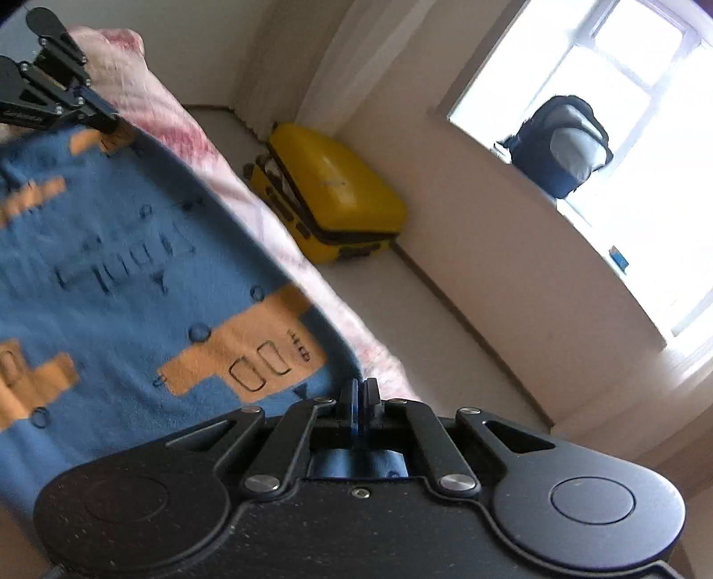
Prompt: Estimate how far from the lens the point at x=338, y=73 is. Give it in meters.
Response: 1.251 meters

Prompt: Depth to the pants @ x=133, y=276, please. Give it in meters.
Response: 0.132 meters

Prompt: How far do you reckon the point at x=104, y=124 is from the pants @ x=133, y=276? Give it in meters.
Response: 0.164 meters

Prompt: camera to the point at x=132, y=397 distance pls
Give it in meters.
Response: 0.107 meters

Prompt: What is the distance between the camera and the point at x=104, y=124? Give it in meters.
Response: 0.172 meters

